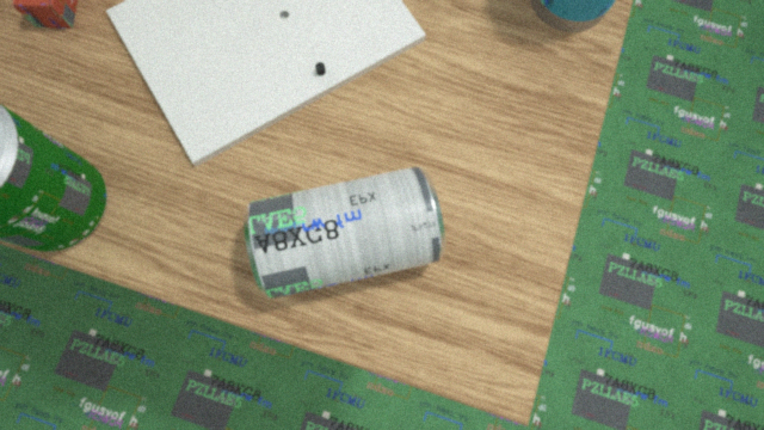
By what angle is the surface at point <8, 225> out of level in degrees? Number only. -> 90
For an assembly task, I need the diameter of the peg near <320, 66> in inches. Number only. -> 0.3
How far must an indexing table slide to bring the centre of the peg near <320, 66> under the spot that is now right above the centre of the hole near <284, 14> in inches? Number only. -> 2.3
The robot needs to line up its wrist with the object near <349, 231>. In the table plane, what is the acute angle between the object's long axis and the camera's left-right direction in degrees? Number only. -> 13
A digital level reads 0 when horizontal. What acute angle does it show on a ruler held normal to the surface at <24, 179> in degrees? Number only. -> 0
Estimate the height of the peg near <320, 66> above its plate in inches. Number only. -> 0.3
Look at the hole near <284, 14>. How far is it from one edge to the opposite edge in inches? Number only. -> 0.3
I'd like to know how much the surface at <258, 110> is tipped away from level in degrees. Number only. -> 0
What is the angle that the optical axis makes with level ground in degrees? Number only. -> 76
